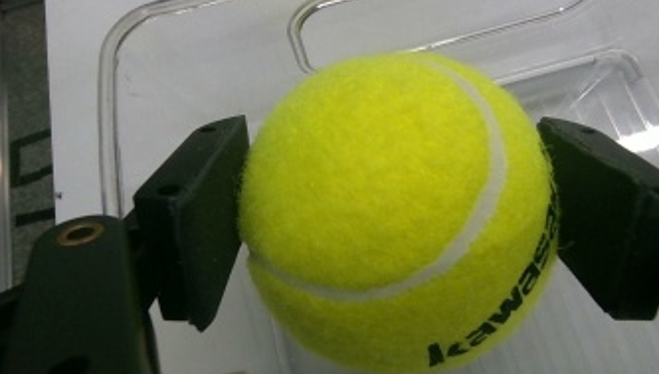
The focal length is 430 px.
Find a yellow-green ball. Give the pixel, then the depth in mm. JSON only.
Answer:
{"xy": [394, 214], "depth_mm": 74}

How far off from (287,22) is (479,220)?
13.0cm

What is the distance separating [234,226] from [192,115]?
8.4 cm

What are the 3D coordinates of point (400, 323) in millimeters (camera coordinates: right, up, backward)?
(13, -25, -78)

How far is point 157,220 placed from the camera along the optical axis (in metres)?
0.08

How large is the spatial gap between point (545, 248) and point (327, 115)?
5.1cm

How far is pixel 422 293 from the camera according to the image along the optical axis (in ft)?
0.25

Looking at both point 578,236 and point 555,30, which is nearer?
point 578,236

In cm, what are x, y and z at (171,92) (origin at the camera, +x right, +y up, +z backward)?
(-6.1, 3.7, -17.2)

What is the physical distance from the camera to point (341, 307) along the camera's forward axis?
79mm

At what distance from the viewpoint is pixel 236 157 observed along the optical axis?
101mm

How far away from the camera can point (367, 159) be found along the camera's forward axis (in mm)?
78

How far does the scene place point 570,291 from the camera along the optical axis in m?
0.13

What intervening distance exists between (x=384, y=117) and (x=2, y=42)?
1.27 m

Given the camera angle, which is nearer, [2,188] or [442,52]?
[442,52]

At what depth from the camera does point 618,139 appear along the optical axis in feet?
0.47

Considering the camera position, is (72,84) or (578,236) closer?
(578,236)

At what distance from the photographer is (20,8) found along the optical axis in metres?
1.09

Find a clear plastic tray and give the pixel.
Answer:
(190, 14)
